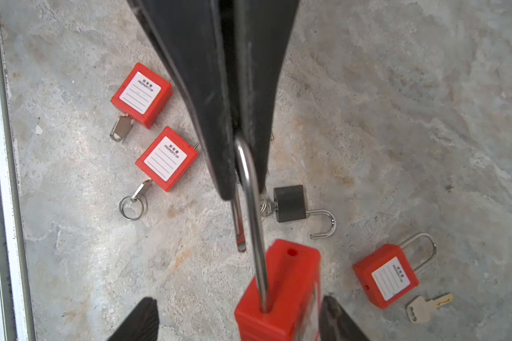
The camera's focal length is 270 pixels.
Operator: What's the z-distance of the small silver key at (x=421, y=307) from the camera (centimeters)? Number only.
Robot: 27.8
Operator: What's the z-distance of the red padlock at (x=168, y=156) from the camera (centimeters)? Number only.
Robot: 25.4
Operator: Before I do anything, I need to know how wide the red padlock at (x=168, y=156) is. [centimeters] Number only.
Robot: 3.9
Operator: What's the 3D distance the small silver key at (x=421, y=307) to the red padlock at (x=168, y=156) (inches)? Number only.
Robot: 11.5
